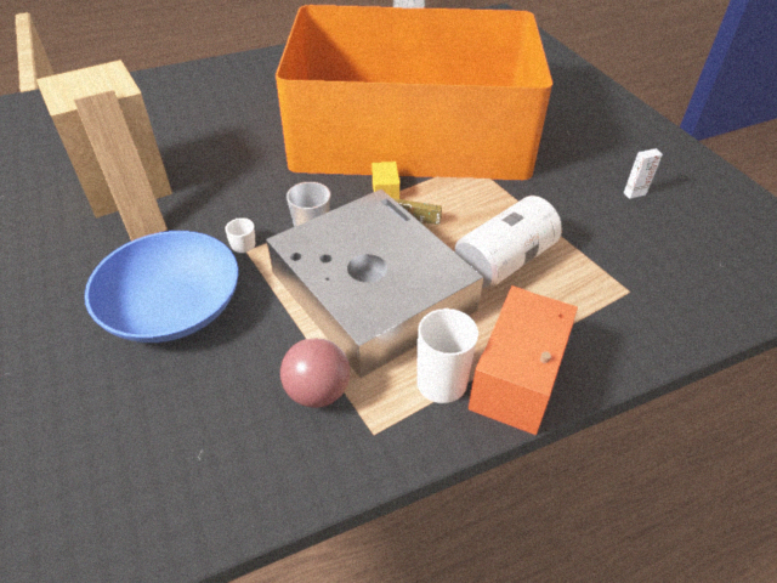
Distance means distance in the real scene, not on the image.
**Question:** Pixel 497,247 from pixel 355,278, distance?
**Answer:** 6.3 in.

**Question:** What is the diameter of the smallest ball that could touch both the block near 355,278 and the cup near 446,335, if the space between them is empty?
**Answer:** 1.0 in.

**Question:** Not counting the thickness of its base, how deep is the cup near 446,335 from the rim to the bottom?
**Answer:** 2.9 in.

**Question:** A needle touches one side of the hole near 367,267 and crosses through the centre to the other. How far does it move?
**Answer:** 1.7 in.

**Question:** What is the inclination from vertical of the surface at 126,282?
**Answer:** 53°.

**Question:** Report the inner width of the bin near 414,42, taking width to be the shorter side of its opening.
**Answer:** 9.0 in.

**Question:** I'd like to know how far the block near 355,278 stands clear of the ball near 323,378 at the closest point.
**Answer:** 0.4 in.

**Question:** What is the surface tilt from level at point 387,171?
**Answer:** 0°.

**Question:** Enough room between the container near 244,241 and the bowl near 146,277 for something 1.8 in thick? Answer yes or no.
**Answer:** No.

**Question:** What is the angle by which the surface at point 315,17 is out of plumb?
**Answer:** 0°.

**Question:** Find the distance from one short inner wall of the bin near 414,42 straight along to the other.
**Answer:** 13.6 in.

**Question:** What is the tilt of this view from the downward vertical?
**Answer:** 43°.

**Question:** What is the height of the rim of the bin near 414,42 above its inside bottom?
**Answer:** 5.4 in.

